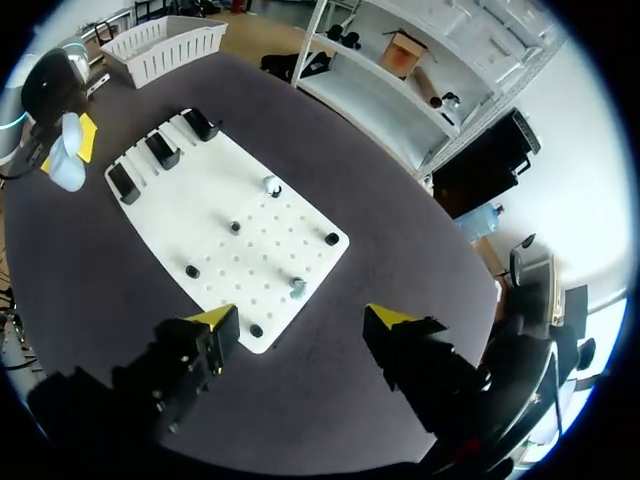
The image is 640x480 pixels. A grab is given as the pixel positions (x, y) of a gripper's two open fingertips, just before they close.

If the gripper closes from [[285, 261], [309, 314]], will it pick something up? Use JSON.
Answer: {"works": true}

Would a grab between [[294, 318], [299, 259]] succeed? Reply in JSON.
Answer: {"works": true}

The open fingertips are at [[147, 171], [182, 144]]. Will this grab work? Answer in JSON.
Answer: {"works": true}

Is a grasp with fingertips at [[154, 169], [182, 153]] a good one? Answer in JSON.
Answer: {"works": true}

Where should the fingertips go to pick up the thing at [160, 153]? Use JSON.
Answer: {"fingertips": [[151, 168], [178, 146]]}

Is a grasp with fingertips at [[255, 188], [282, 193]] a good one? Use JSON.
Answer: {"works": false, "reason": "blocked"}

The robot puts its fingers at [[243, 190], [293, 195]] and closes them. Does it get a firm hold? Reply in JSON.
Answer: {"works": false, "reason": "blocked"}

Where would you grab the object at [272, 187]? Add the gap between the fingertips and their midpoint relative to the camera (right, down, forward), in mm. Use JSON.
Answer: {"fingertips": [[253, 176], [282, 214]], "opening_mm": 55, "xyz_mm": [-42, -41, 219]}

